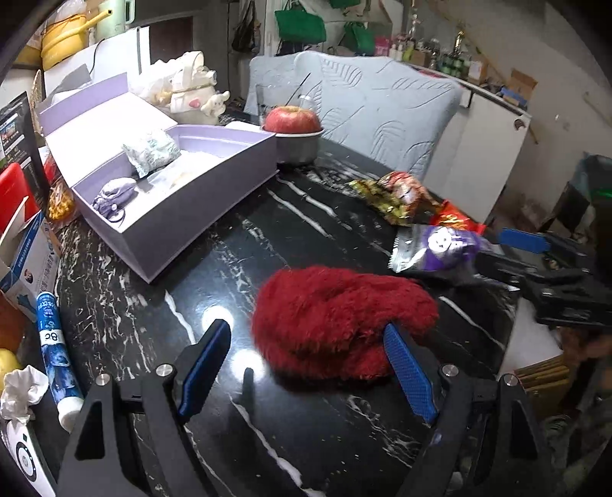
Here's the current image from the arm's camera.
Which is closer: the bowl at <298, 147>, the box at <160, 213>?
The box.

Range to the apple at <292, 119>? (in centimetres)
~26.6 centimetres.

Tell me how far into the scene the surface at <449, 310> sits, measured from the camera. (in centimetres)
~17.3 centimetres.

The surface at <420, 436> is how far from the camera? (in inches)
~4.2 inches.

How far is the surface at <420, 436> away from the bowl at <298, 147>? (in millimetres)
~332 millimetres.

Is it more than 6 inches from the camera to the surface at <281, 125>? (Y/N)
Y.

